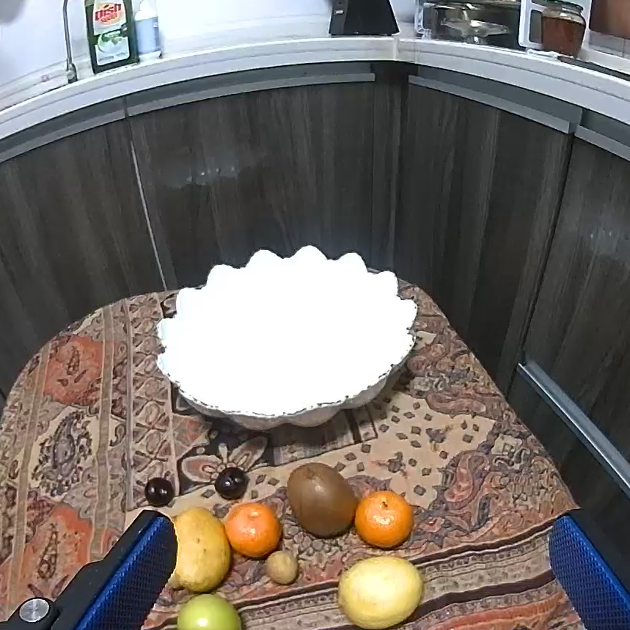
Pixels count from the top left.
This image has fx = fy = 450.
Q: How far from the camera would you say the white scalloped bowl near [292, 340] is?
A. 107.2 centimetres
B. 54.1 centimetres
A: B. 54.1 centimetres
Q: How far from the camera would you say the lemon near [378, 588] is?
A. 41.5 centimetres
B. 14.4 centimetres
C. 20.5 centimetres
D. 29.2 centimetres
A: D. 29.2 centimetres
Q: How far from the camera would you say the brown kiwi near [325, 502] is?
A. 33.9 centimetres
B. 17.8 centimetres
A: A. 33.9 centimetres
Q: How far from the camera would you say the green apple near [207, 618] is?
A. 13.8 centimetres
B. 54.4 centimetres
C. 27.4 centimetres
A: C. 27.4 centimetres
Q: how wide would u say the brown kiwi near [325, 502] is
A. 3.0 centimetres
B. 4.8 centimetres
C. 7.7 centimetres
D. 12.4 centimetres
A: B. 4.8 centimetres
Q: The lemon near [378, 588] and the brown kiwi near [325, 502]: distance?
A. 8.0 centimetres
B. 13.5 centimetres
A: A. 8.0 centimetres
